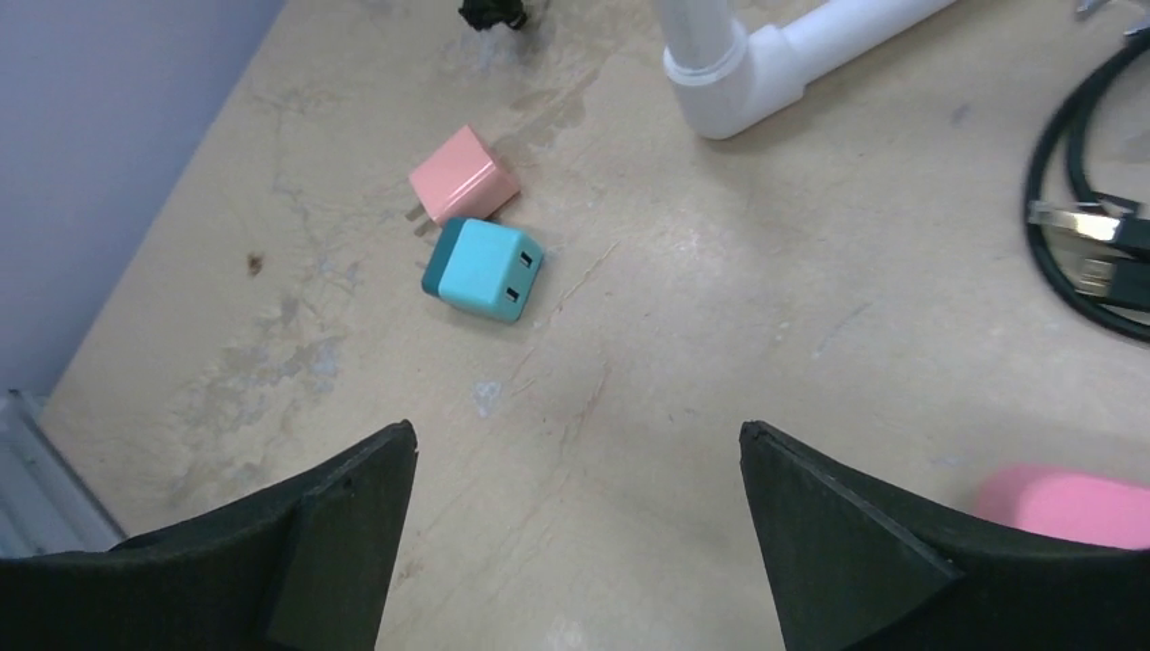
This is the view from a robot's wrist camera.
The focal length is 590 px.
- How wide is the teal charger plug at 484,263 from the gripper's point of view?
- Probably around 1.9 in.
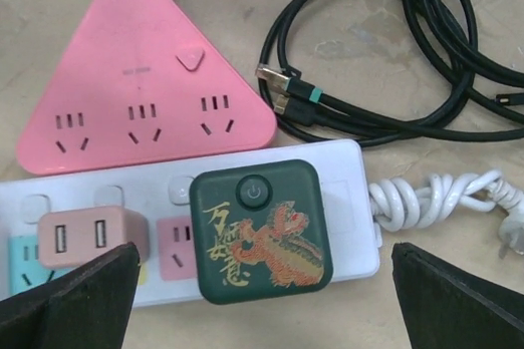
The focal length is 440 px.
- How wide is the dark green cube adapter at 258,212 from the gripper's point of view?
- Probably around 2.2 in.
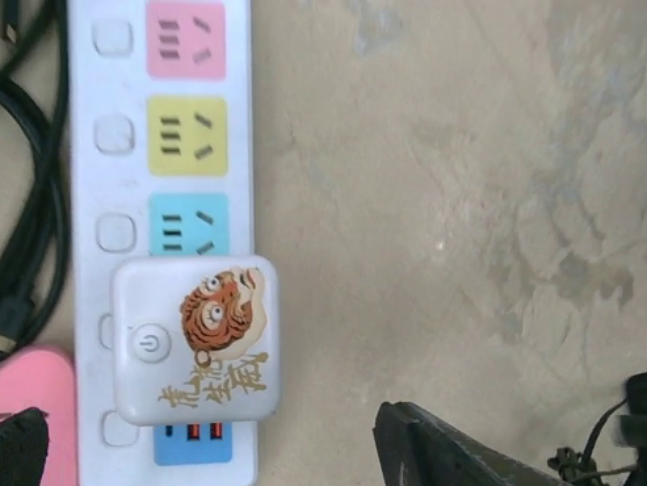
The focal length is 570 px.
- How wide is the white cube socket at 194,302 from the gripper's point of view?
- Probably around 2.1 in.
